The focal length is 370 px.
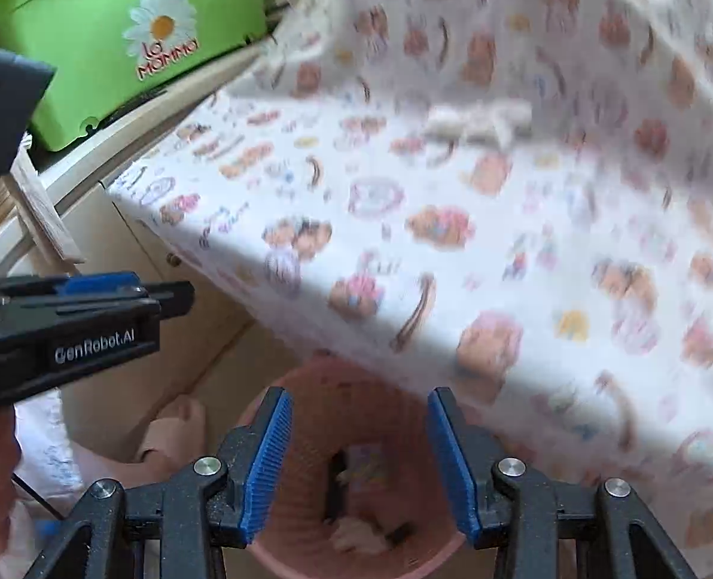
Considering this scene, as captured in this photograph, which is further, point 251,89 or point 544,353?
point 251,89

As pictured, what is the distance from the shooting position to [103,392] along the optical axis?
433 mm

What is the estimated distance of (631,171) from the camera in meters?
0.196

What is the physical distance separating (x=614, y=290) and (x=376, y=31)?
0.930 feet

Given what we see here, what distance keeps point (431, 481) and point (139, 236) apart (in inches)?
19.72

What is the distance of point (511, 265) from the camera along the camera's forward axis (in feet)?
0.500

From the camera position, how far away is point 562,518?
58 mm

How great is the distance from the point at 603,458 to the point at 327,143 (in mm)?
248

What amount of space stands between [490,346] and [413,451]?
15.62 inches

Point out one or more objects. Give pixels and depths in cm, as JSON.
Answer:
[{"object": "small printed packet", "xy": [366, 462], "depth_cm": 47.2}, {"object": "tissue", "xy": [480, 121], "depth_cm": 21.7}]

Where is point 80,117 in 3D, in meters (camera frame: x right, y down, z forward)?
(-0.333, -0.211, 0.313)

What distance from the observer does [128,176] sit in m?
0.272

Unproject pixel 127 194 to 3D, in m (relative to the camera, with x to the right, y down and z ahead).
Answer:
(-0.184, -0.078, 0.248)

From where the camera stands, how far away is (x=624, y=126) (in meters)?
0.201

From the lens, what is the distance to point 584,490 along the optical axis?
2.56 inches

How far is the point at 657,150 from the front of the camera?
194 mm

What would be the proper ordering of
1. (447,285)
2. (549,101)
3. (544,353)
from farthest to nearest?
(549,101)
(447,285)
(544,353)

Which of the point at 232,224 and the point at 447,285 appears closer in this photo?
the point at 447,285
